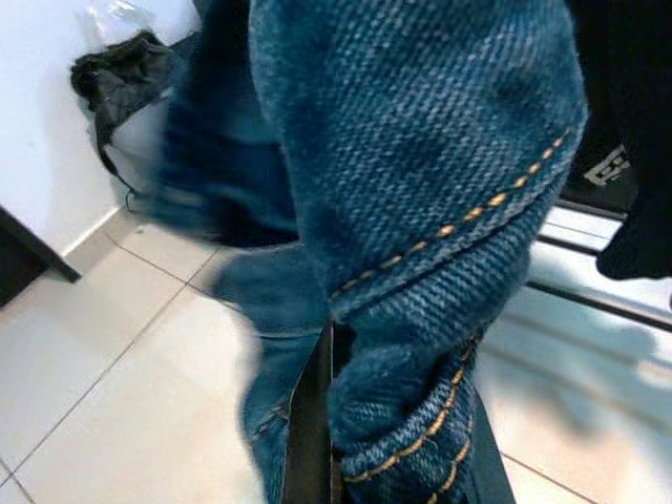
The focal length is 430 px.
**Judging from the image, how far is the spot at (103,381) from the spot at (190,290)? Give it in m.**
About 0.275 meters.

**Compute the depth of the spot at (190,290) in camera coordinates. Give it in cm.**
About 104.6 centimeters.

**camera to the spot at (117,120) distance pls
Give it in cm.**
About 96.4 centimeters.

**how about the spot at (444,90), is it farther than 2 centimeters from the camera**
Yes.

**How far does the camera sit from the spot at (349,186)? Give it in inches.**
About 2.4 inches.

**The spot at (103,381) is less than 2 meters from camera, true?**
Yes.

